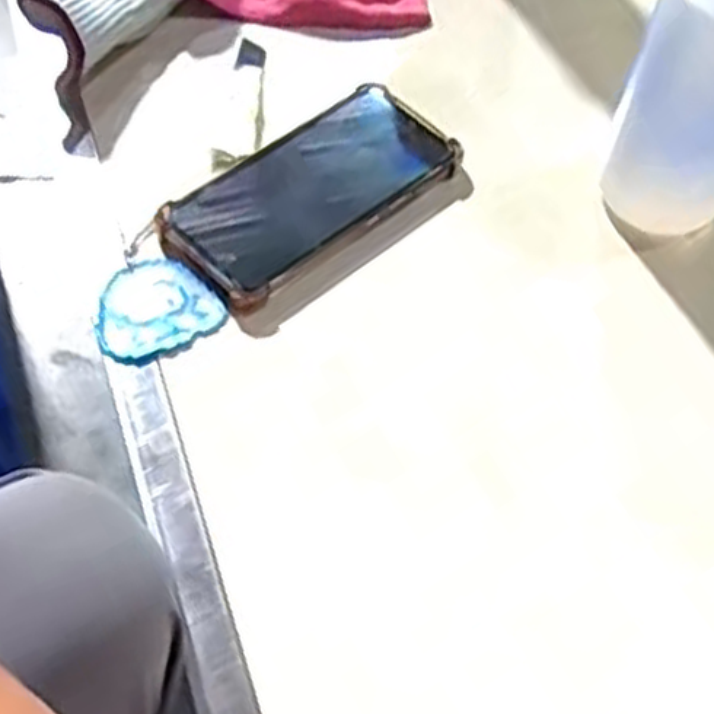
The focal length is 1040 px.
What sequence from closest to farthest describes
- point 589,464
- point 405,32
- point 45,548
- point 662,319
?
1. point 45,548
2. point 589,464
3. point 662,319
4. point 405,32

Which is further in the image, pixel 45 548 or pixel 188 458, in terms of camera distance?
pixel 188 458

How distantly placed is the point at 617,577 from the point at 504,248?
187mm

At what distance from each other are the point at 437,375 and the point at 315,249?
0.09 metres

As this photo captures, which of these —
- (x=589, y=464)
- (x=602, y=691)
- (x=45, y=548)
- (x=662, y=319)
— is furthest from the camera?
(x=662, y=319)

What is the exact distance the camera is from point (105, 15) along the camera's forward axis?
61.2 cm

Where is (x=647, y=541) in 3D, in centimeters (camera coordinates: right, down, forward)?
(13.2, 8.4, 46.9)

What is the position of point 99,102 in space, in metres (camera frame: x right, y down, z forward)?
(-0.149, -0.146, 0.613)

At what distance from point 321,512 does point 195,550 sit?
6.0 centimetres

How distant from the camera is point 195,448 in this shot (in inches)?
18.87

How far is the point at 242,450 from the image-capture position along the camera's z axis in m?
0.48

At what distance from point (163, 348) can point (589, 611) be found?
0.768 feet

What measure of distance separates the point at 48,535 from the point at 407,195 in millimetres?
277

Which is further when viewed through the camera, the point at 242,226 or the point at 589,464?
the point at 242,226

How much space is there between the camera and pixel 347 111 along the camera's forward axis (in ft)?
1.94

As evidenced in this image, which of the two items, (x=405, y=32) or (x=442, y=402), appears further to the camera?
(x=405, y=32)

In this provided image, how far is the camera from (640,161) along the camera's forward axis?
538 millimetres

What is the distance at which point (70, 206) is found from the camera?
1.21 meters

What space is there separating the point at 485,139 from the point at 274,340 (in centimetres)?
18.3

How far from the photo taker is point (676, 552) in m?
0.47

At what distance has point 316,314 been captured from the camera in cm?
52.6

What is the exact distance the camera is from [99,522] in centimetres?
40.3

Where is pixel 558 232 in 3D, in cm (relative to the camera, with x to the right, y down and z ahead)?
(10.8, -6.6, 56.8)
